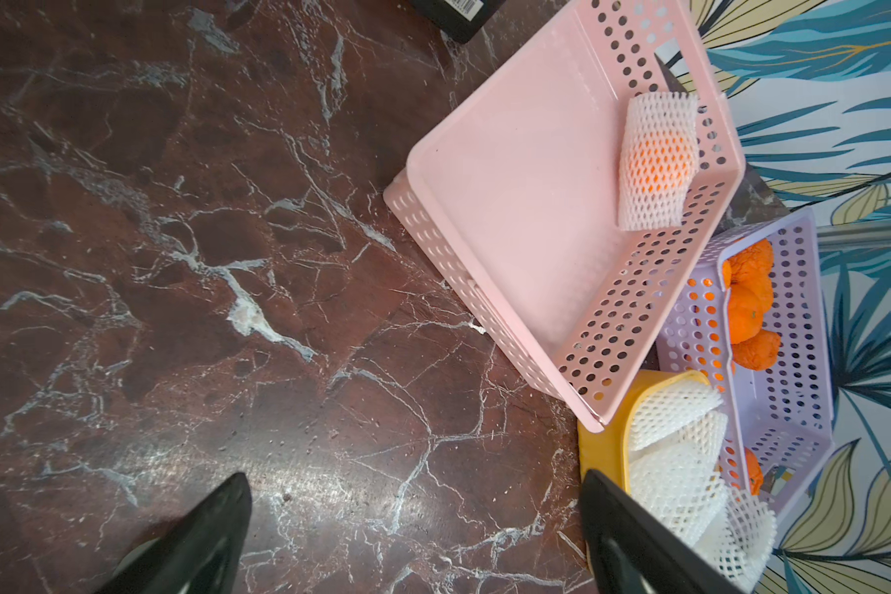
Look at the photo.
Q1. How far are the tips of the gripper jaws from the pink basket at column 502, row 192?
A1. It measures 28.7 cm.

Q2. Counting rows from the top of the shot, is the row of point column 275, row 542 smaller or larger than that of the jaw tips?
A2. The row number is larger for point column 275, row 542.

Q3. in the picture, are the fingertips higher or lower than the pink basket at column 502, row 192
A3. The fingertips are lower in the picture.

